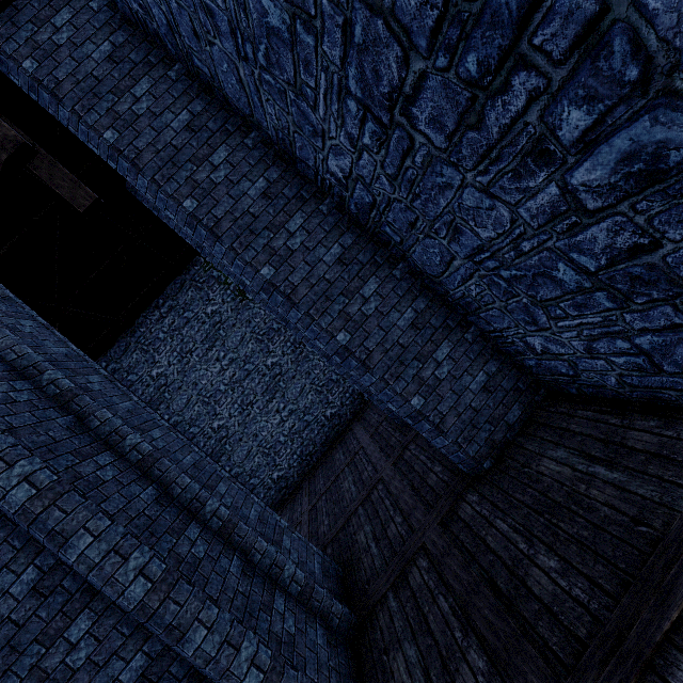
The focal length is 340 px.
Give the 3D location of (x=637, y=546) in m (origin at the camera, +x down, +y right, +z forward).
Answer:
(1.78, 2.56, 2.95)

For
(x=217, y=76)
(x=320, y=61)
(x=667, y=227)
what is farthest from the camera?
(x=217, y=76)

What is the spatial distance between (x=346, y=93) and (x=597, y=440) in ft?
15.3

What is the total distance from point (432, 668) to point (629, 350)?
3920mm

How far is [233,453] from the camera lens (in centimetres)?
1477

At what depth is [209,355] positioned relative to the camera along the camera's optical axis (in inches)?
586

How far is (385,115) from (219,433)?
1432cm

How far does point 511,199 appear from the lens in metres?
2.83

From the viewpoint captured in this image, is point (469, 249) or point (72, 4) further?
point (72, 4)

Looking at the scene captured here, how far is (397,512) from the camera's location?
6.54 meters

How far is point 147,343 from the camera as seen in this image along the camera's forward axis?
14.7m

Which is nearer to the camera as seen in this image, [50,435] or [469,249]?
[469,249]

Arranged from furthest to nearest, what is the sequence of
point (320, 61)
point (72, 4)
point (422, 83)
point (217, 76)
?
point (72, 4)
point (217, 76)
point (320, 61)
point (422, 83)

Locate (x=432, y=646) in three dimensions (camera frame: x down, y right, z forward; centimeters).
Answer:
(347, 104, 389)

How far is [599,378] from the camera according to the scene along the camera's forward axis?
4.10m

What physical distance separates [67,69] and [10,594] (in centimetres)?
681

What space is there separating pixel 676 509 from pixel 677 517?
0.25 feet

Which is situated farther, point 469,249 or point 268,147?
point 268,147

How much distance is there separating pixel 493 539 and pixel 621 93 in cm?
452

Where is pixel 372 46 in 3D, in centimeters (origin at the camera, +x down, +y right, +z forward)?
(-223, 24, 258)

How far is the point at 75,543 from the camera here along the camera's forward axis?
3.38 m

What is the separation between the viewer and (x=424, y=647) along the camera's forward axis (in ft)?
13.0

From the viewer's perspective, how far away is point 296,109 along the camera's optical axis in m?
3.97
